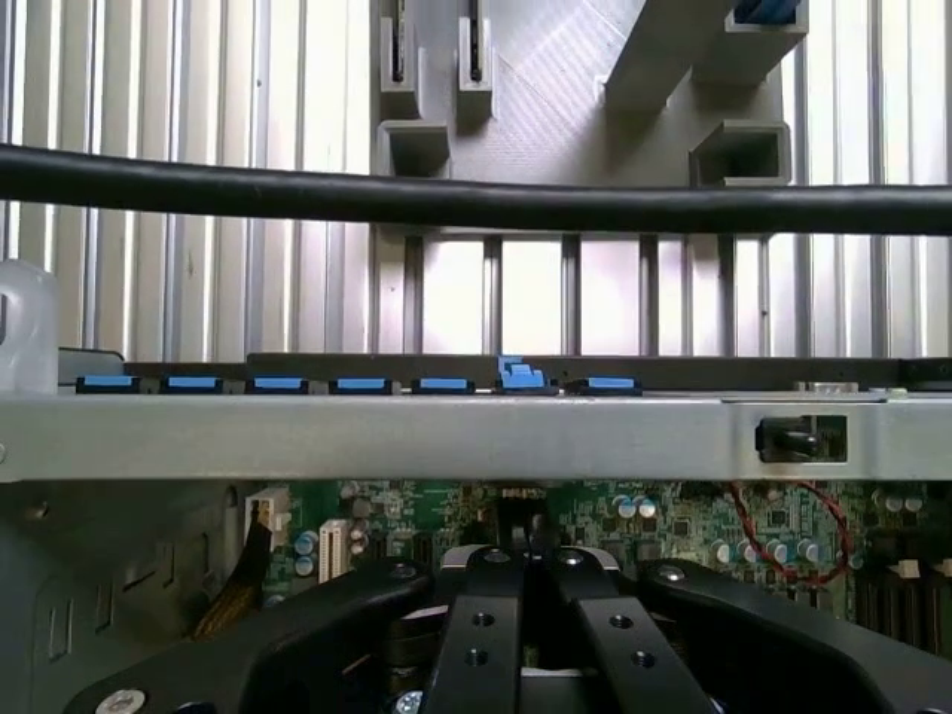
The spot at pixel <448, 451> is 169 millimetres above the work surface.
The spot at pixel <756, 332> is 0 millimetres above the work surface.
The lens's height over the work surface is 288 millimetres.
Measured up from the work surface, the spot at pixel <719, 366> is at 18 millimetres.
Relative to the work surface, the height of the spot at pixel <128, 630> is 105 millimetres.
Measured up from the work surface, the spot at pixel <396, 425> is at 169 millimetres.
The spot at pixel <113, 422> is 169 millimetres above the work surface.
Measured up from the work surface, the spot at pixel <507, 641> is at 204 millimetres.
